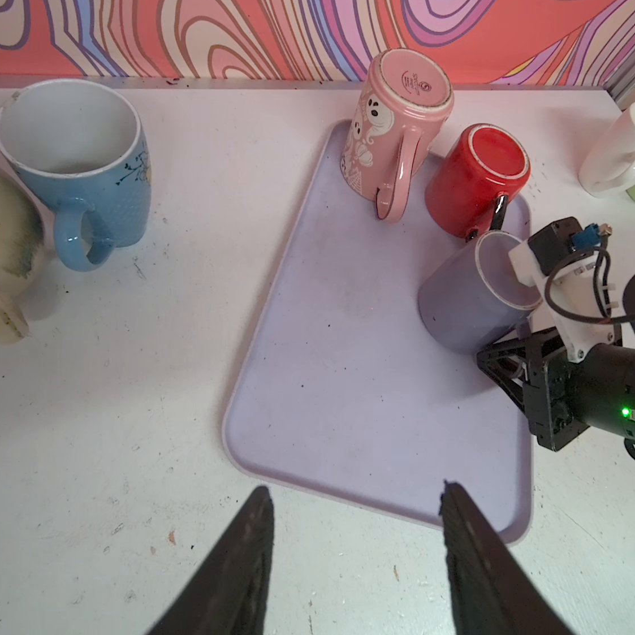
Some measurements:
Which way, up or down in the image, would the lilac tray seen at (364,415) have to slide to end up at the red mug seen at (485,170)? up
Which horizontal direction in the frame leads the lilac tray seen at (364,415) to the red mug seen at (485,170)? right
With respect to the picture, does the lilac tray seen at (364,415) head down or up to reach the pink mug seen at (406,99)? up
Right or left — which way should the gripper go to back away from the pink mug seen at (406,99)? left
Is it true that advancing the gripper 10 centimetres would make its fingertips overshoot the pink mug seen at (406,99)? no
